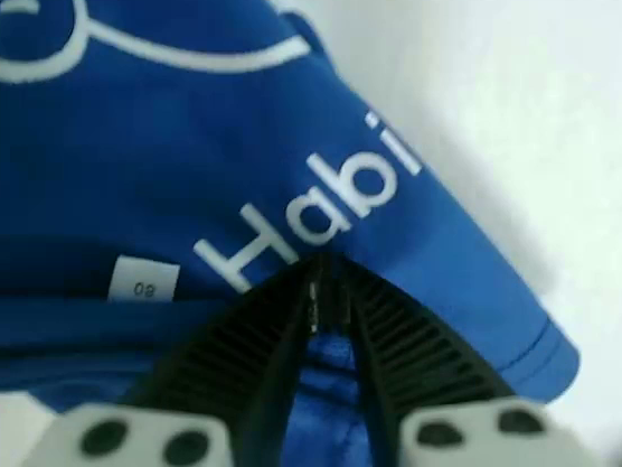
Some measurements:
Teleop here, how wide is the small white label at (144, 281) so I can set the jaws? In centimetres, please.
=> Just about 1.6cm.
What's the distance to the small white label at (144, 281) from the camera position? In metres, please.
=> Roughly 0.131m.
